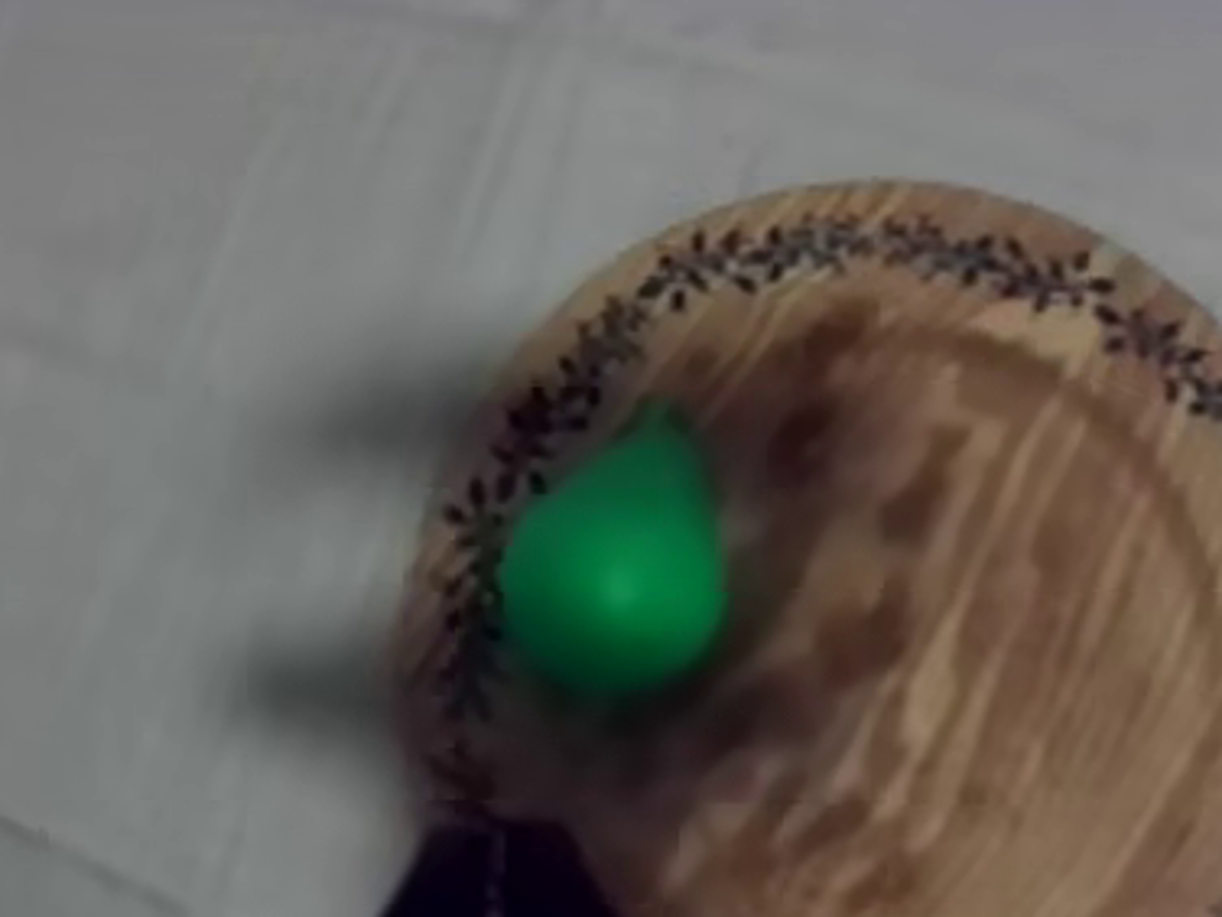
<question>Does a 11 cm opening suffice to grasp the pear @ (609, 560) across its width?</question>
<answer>Yes</answer>
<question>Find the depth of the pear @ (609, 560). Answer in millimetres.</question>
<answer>340</answer>
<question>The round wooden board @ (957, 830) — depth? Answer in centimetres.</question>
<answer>37.0</answer>
